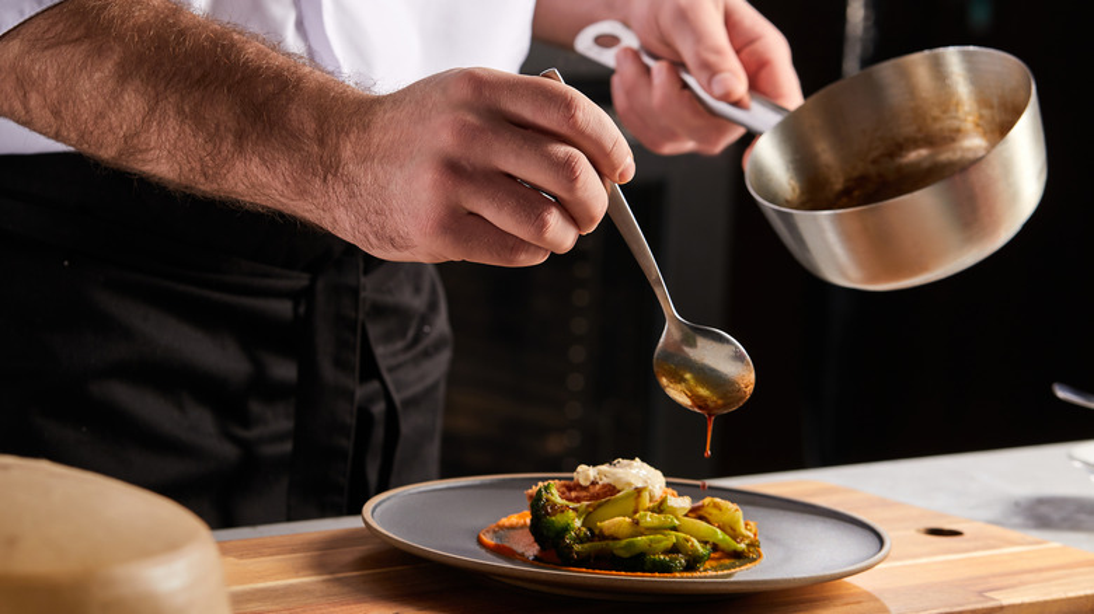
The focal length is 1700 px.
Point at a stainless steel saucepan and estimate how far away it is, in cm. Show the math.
Position in the image: (891, 160)
Endpoints: (575, 46), (1042, 181)
Apparent size = √((1042 − 575)² + (181 − 46)²) = 486 px
Actual size ≈ 28.1 cm
Distance from the camera = focal length × actual size / apparent size = 1700 × 28.1 / 486 = 98.3 cm
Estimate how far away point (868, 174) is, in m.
1.01
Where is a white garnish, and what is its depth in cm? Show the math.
Position in the image: (622, 475)
Endpoints: (574, 471), (664, 480)
Apparent size = √((664 − 574)² + (480 − 471)²) = 90 px
Actual size ≈ 4.5 cm
Distance from the camera = focal length × actual size / apparent size = 1700 × 4.5 / 90 = 85.0 cm
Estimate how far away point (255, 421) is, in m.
1.01
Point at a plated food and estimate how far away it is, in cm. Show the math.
Position in the image: (624, 526)
Endpoints: (484, 529), (756, 534)
Apparent size = √((756 − 484)² + (534 − 529)²) = 272 px
Actual size ≈ 13.2 cm
Distance from the camera = focal length × actual size / apparent size = 1700 × 13.2 / 272 = 82.5 cm
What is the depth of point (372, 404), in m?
1.04
